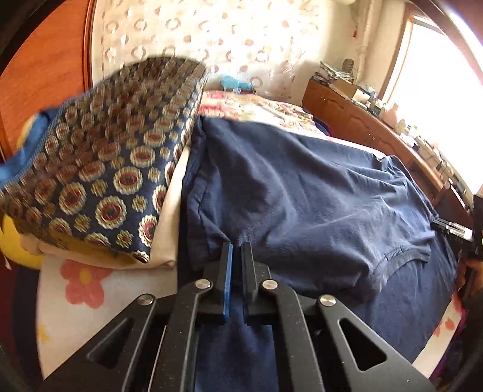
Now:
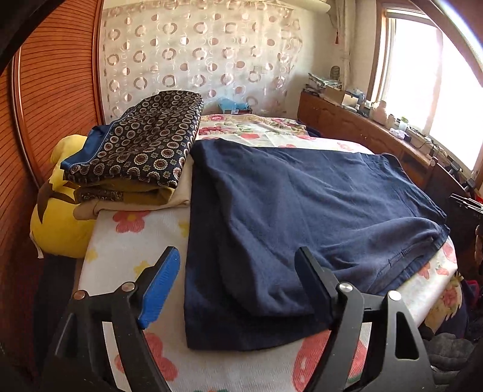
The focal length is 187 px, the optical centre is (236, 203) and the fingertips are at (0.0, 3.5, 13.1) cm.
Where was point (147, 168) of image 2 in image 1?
[83, 224]
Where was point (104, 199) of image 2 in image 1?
[44, 241]
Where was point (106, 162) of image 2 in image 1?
[23, 196]
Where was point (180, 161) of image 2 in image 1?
[155, 197]
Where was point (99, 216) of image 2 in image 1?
[43, 261]
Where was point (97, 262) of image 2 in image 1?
[50, 347]
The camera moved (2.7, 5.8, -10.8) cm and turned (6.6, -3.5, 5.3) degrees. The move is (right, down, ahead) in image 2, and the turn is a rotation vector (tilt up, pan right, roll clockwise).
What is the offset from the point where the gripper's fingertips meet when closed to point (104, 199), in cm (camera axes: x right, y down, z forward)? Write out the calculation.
Match in image 1: (44, 241)
Lens distortion: too large to triangulate
Estimated depth ≈ 19.5 cm
Right of the camera ≈ -16.8 cm
Down from the camera ≈ -0.5 cm
Offset = (right, down, depth) - fingertips = (-16.8, -0.5, 19.5) - (0.0, 3.5, 13.1) = (-16.8, -4.0, 6.4) cm
Would the fingertips close on that exact spot? no
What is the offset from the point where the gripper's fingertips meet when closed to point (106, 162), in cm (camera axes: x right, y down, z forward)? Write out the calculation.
Match in image 1: (23, 196)
Lens distortion: too large to triangulate
Estimated depth ≈ 16.3 cm
Right of the camera ≈ -14.2 cm
Down from the camera ≈ -4.5 cm
Offset = (right, down, depth) - fingertips = (-14.2, -4.5, 16.3) - (0.0, 3.5, 13.1) = (-14.2, -8.0, 3.2) cm
Would the fingertips close on that exact spot? no
